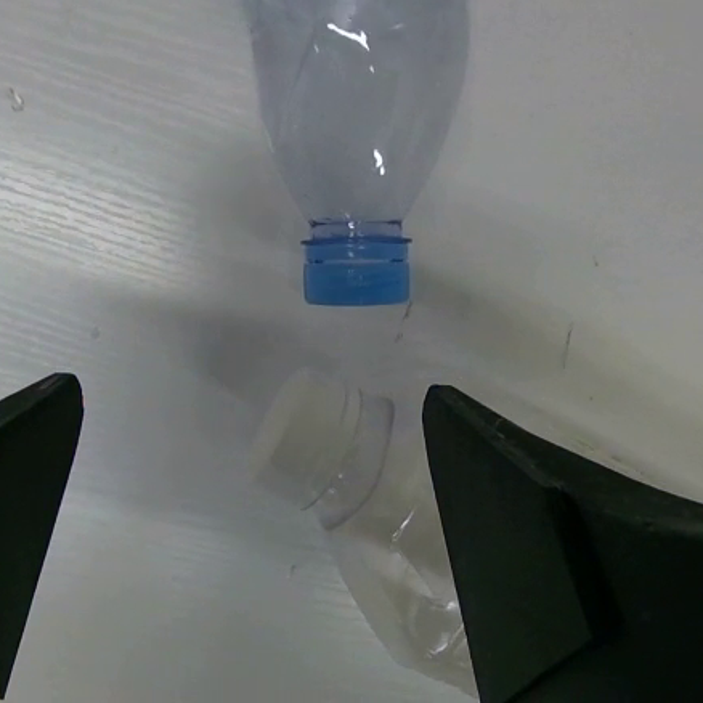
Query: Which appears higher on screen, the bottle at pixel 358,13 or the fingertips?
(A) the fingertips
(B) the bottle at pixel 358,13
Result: B
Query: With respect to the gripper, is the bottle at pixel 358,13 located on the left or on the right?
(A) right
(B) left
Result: A
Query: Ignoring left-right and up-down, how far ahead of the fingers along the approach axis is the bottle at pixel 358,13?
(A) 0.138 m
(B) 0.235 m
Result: A
